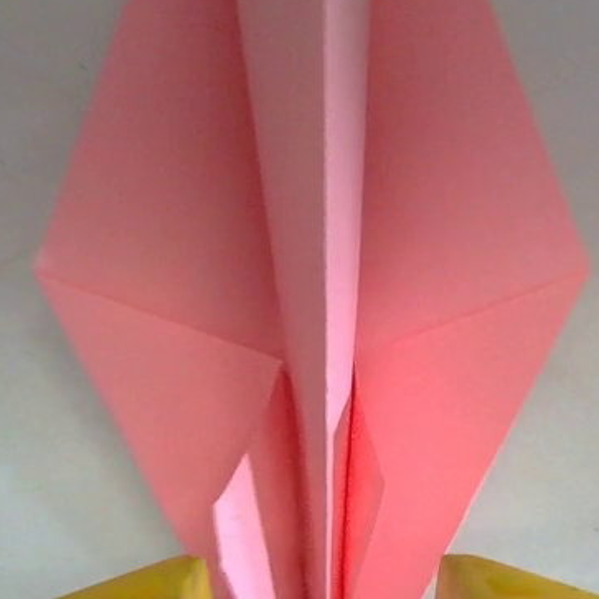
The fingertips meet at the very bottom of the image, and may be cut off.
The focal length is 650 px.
Q1. How far does the paper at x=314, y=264 lie from the point of view of this shot, in meters?
A1. 0.137 m.

Q2. you need to point at the paper - up or down in your camera picture?
A2. Up.

